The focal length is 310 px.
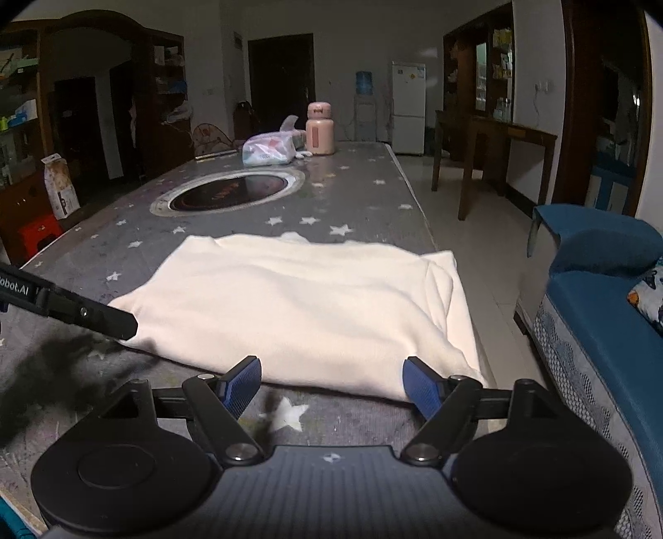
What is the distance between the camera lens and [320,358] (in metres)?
0.17

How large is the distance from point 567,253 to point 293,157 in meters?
0.90

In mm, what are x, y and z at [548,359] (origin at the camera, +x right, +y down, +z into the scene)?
(717, 240, 811)

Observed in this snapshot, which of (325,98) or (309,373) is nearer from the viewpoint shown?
(309,373)

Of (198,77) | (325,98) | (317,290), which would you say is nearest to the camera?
(317,290)

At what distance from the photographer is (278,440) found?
0.489 ft

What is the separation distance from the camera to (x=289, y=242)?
28.8cm

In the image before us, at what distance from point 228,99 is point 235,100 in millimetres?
224

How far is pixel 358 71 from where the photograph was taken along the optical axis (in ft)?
12.66

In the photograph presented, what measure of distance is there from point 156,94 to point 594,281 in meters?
4.35

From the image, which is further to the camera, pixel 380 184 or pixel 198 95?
pixel 198 95

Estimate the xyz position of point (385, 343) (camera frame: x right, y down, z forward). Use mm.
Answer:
(31, 32, 172)

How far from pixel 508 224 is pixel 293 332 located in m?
2.44

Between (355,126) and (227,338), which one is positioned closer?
(227,338)

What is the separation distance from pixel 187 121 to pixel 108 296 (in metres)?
4.37

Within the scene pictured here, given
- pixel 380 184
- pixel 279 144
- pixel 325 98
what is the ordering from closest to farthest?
pixel 380 184 < pixel 279 144 < pixel 325 98

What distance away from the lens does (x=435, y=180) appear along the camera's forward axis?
8.772ft

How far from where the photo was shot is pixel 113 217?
49.9 cm

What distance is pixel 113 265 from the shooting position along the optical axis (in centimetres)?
32.3

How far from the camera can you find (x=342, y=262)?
0.860 ft

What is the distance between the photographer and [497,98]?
8.099ft

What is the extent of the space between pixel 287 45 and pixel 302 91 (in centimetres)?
86.1

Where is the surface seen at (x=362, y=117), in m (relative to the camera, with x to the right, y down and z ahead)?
(0.483, -2.597, 4.223)
